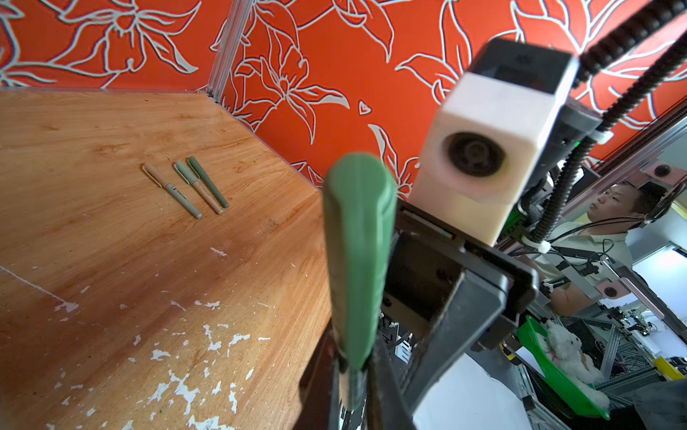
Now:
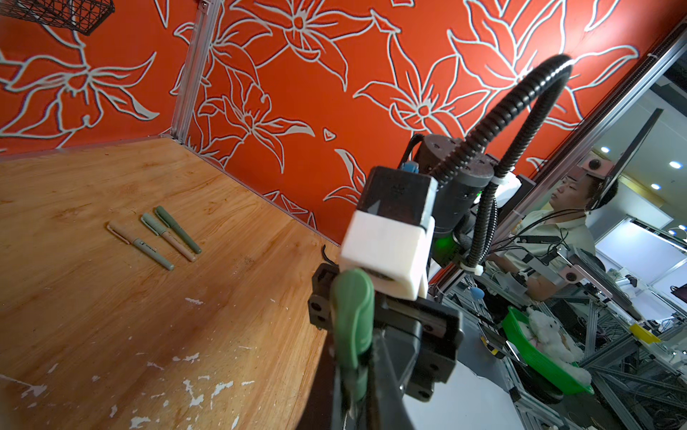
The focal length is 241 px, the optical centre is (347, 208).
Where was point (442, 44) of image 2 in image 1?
[502, 17]
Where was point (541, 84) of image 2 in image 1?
moved
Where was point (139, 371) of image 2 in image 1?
[163, 308]
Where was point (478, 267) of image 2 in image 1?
[543, 243]
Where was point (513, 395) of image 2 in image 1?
[527, 404]
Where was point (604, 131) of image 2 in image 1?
[678, 136]
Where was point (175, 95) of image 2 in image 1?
[215, 52]
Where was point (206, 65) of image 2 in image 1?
[248, 22]
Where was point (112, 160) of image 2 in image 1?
[151, 107]
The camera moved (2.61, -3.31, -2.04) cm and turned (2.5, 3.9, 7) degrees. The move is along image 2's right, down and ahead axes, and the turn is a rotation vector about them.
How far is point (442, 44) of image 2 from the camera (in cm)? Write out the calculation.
Match in image 1: (502, 17)
Lens distortion: small, but non-square pixels can throw off triangulation
Depth ≈ 60.4 cm
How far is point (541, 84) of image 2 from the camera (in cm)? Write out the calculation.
Match in image 1: it moved, so can't triangulate
Depth ≈ 11.2 cm
